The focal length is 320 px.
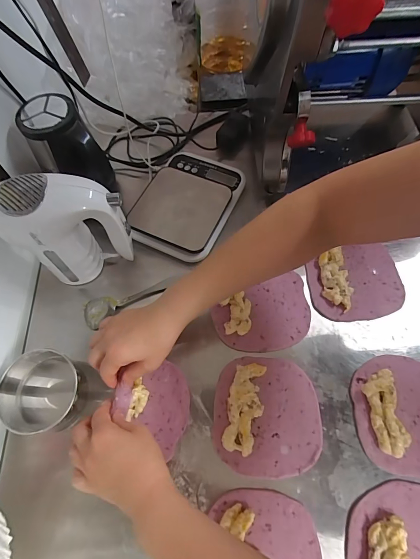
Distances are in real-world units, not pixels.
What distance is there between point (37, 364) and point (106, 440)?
0.565ft

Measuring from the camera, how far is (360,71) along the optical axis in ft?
1.58

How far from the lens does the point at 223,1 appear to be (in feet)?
2.39

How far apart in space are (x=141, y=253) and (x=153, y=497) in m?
0.34

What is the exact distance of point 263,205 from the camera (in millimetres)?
548

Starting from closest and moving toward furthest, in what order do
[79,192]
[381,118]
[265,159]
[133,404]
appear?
[79,192] → [133,404] → [265,159] → [381,118]

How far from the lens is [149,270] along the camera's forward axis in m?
0.54

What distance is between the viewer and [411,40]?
335mm

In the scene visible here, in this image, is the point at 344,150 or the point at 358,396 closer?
the point at 358,396

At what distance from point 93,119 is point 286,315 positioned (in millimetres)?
533

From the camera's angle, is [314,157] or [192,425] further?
[314,157]

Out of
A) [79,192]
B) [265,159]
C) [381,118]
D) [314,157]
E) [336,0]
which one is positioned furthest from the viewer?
[381,118]

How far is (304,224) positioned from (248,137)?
0.35 metres

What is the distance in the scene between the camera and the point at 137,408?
405 millimetres

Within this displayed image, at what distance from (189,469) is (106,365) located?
0.545 ft

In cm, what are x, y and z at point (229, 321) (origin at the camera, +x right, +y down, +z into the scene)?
(2.7, 6.0, 46.0)

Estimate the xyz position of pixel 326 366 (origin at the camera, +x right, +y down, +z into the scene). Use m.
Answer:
(0.157, 0.118, 0.443)

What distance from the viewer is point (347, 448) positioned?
15.95 inches

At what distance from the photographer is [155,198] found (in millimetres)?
509

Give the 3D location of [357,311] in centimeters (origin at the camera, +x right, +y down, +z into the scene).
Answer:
(21.2, 4.6, 46.9)

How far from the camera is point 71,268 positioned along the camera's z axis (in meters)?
0.44

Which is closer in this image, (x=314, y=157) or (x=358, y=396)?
(x=358, y=396)

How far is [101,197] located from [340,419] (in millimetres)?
406
